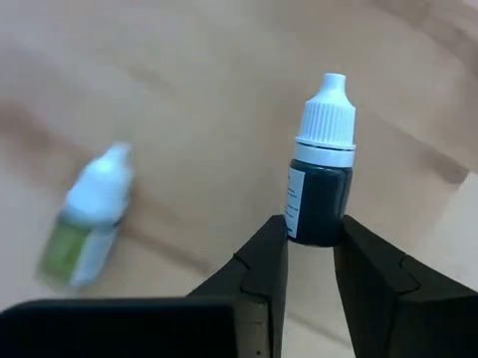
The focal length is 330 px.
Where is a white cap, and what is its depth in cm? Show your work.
Position in the image: (326, 145)
Edge pixels: (324, 165), (330, 73)
Size in the image = √((330 - 324)² + (165 - 73)²) = 92 px
Actual size ≈ 2.6 cm
Distance from the camera = focal length · actual size / size in the image = 330 · 2.6 / 92 = 9.3 cm
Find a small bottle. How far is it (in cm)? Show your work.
Position in the image: (320, 177)
Edge pixels: (308, 245), (337, 74)
Size in the image = √((337 - 308)² + (245 - 74)²) = 173 px
Actual size ≈ 4.8 cm
Distance from the camera = focal length · actual size / size in the image = 330 · 4.8 / 173 = 9.2 cm
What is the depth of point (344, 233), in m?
0.091
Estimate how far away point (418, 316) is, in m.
0.052
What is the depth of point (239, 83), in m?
0.117
